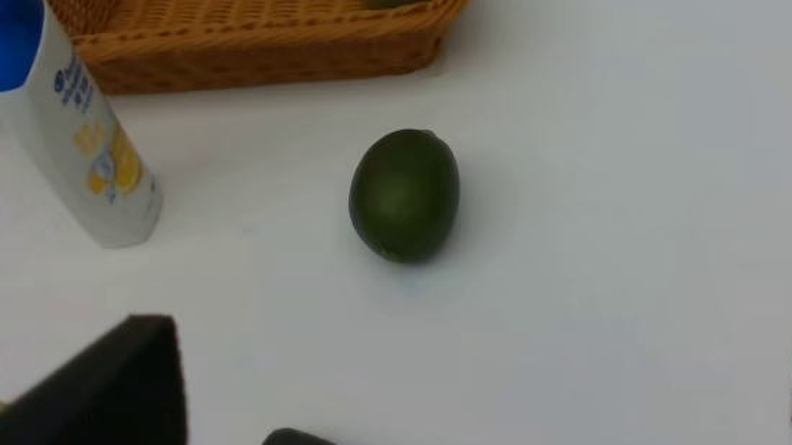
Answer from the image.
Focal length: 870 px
If you scanned the image starting at its right edge, which would you reach last, the white bottle at 79,140 or the lime? -> The white bottle.
Which sits closer to the frame's right border: the white bottle at 79,140 or the lime? -> The lime.
A vertical line starts at the photo's centre and slides sideways. To reach a side edge without ever crossing the orange-tan basket at 216,54, which way should it slide, right or left? -> Right.
